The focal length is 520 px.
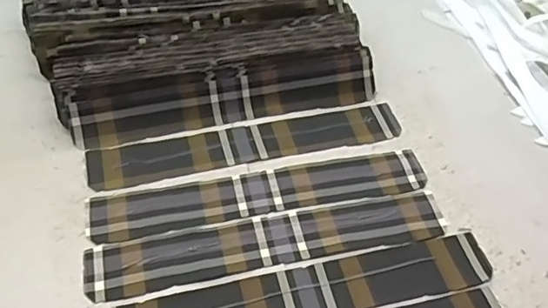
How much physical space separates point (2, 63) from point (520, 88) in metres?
0.481

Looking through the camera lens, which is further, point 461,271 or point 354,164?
point 354,164

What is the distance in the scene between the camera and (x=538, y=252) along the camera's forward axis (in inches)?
15.02

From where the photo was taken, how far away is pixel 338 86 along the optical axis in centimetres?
46.6

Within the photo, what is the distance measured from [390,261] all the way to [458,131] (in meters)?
0.149

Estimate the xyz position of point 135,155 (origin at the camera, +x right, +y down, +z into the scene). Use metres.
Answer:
(-0.111, 0.001, 0.414)

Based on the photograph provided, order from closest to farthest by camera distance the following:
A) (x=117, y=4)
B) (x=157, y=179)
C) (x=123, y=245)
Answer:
(x=123, y=245) < (x=157, y=179) < (x=117, y=4)

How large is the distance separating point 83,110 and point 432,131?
295 millimetres

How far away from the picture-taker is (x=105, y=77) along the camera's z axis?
420 mm

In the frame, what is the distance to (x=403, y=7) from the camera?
1.846 feet

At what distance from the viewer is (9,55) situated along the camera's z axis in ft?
1.529

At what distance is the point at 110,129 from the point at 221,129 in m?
0.090

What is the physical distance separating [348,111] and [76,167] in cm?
23.2

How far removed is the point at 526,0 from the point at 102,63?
0.448 meters

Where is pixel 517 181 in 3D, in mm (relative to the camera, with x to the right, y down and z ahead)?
(199, 22, 421)

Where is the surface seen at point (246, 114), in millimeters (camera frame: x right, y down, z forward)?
(-24, -34, 446)

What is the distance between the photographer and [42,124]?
42.3 cm

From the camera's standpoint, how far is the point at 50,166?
1.310ft

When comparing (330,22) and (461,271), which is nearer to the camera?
(461,271)

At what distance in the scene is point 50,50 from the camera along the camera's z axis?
43.5 cm

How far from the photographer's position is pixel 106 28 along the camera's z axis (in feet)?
1.476

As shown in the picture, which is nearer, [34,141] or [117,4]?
[34,141]

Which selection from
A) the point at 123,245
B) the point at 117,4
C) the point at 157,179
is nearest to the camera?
the point at 123,245
